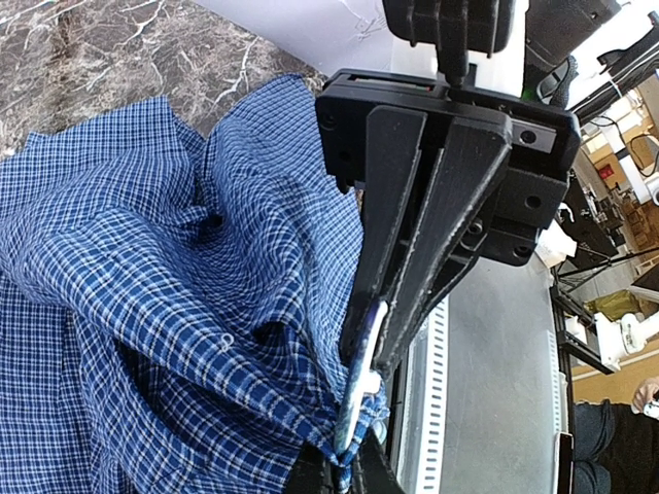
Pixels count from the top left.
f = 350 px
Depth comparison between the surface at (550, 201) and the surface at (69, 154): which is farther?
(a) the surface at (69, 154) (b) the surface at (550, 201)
(a)
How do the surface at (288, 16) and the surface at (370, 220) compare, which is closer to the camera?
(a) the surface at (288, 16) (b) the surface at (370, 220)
(b)
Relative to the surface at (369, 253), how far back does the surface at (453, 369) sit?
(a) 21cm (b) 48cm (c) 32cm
(c)
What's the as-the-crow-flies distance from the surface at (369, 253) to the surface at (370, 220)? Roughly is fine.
1cm
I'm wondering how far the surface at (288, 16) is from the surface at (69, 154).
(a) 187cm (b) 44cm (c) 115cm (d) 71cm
(b)
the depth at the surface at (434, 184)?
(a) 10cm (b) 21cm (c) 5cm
(a)
